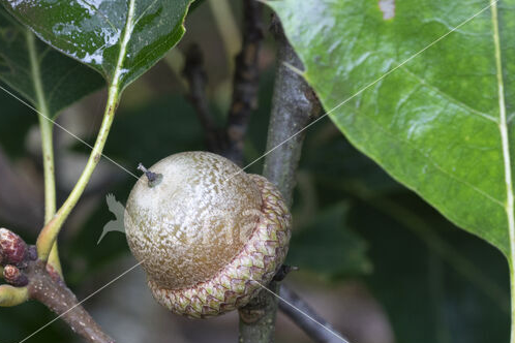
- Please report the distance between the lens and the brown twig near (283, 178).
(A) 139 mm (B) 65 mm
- (A)
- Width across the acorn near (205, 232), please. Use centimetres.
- 2.0 cm
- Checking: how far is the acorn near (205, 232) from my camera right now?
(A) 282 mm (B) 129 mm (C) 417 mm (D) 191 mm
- (B)
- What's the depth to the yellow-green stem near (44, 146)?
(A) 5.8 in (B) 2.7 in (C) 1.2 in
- (A)
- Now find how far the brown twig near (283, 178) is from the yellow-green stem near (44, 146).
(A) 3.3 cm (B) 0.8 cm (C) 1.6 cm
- (A)
